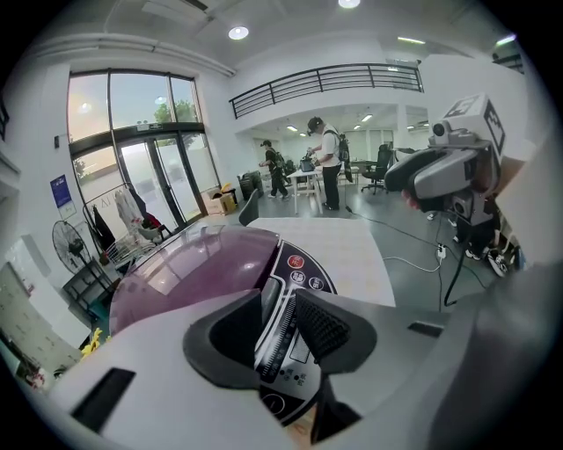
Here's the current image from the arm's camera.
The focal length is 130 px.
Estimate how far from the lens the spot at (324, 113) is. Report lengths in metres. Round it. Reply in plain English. I'd say 3.5 meters.
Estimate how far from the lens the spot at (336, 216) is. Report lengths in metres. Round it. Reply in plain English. I'd say 2.2 meters.
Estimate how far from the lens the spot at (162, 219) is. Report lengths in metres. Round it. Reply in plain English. I'd say 2.6 meters.
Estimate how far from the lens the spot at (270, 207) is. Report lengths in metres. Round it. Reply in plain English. I'd say 3.3 meters.
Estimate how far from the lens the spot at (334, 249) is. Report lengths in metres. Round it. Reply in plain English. I'd say 0.5 meters.
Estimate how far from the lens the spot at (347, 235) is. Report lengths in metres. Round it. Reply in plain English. I'd say 0.5 meters.
